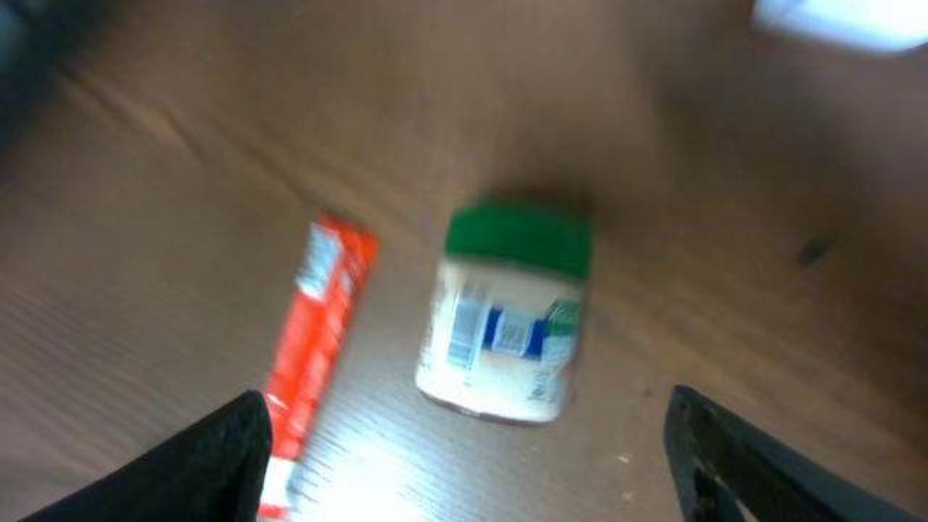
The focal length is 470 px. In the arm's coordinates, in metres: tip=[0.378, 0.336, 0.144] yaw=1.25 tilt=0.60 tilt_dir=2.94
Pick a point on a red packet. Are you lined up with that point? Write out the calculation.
Red packet: at (313, 348)
Spot straight below the gripper: (477, 388)
Gap right in the picture ≈ -0.088 m
Gap up in the picture ≈ 0.013 m
Picture right, in the arm's axes = (cos(yaw), sin(yaw)) = (cos(1.25), sin(1.25)) = (0.315, 0.949)
Picture up, in the arm's axes = (-sin(yaw), cos(yaw)) = (-0.949, 0.315)
Move = gap right × picture right + gap up × picture up = -0.088 × (0.315, 0.949) + 0.013 × (-0.949, 0.315) = (-0.040, -0.079) m
New position = tip + move = (0.378, 0.336) + (-0.040, -0.079) = (0.338, 0.257) m
Distance to move = √((-0.040)² + (-0.079)²) = 0.089 m
Lined up (within 0.02 m)? 0.089 ≥ 0.02, so no
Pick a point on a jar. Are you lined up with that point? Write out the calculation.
Jar: at (505, 319)
Spot straight below the gripper: (477, 388)
Gap right in the picture ≈ 0.011 m
Gap up in the picture ≈ 0.026 m
Picture right, in the arm's axes = (cos(yaw), sin(yaw)) = (cos(1.25), sin(1.25)) = (0.315, 0.949)
Picture up, in the arm's axes = (-sin(yaw), cos(yaw)) = (-0.949, 0.315)
Move = gap right × picture right + gap up × picture up = 0.011 × (0.315, 0.949) + 0.026 × (-0.949, 0.315) = (-0.021, 0.019) m
New position = tip + move = (0.378, 0.336) + (-0.021, 0.019) = (0.357, 0.355) m
Distance to move = √((-0.021)² + 0.019²) = 0.028 m
Lined up (within 0.02 m)? 0.028 ≥ 0.02, so no
